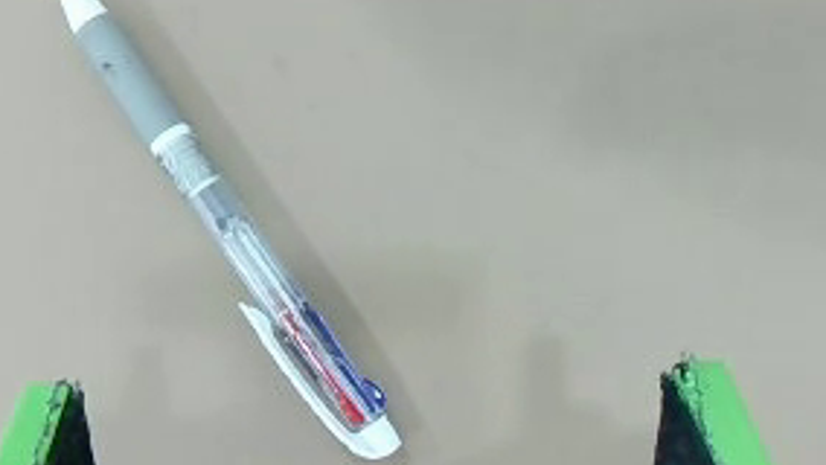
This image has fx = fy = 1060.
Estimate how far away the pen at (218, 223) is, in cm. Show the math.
Physical span: about 13.5 cm
Opposite edges: (59, 0), (383, 454)
Apparent span = sqrt((383 - 59)^2 + (454 - 0)^2) = 558 px
Distance from the camera = focal length * physical span / apparent span = 1060 * 13.5 / 558 = 25.6 cm
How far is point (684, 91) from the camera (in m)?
0.239
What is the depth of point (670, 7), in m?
0.241
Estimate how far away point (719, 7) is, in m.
0.240
